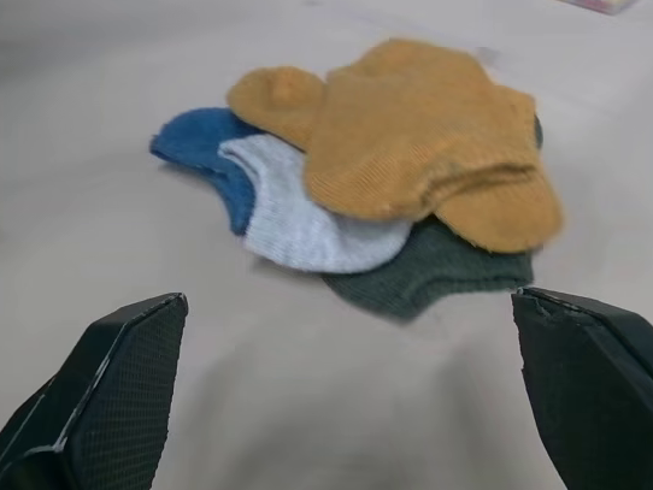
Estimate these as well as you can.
what is distance of the spot at pixel (293, 77) to the camera Answer: 0.254 m.
Distance of the mustard sock located at (419, 133) from the lens? Answer: 0.195 m.
Between the spot at pixel (442, 270) and the spot at pixel (281, 420), which is further from where the shot was taken? Answer: The spot at pixel (442, 270).
How far back from the lens is the spot at pixel (549, 267)? Answer: 0.199 m.
If I'm looking through this camera, how far away is the spot at pixel (547, 332)? Answer: 0.086 m.
What distance is there between the mustard sock located at (419, 133) and the spot at pixel (549, 267)? Answer: 0.077 m.
i need the depth for the spot at pixel (347, 305) Answer: 0.176 m.
